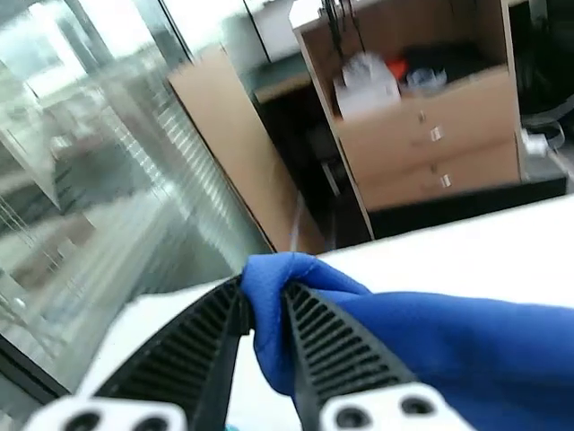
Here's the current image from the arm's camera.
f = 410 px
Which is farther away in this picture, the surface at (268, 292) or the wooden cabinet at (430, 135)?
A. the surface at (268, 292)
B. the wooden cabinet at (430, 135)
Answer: B. the wooden cabinet at (430, 135)
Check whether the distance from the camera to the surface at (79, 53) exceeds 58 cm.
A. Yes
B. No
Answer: A. Yes
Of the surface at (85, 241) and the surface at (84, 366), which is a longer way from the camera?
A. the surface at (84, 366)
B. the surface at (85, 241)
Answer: B. the surface at (85, 241)
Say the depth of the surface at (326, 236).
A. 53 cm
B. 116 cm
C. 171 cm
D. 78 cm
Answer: C. 171 cm
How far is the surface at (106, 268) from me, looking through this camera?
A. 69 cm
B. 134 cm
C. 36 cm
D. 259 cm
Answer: A. 69 cm
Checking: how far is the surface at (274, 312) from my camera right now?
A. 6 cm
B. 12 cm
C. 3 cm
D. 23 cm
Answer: B. 12 cm
